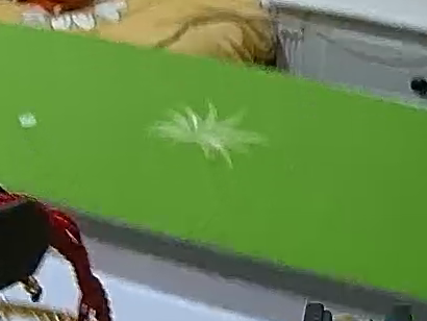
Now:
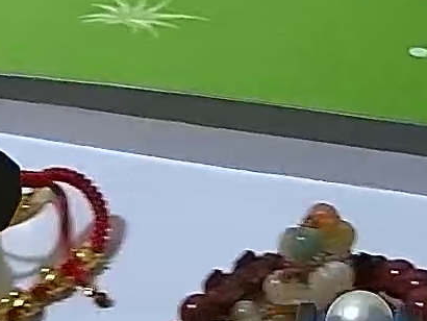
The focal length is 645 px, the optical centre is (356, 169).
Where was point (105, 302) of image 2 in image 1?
out of view
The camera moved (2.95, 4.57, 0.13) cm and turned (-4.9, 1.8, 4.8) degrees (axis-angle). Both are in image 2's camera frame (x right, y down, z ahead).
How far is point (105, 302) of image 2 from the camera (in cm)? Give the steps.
In image 1: out of view, so can't triangulate
Estimated depth ≈ 19.3 cm
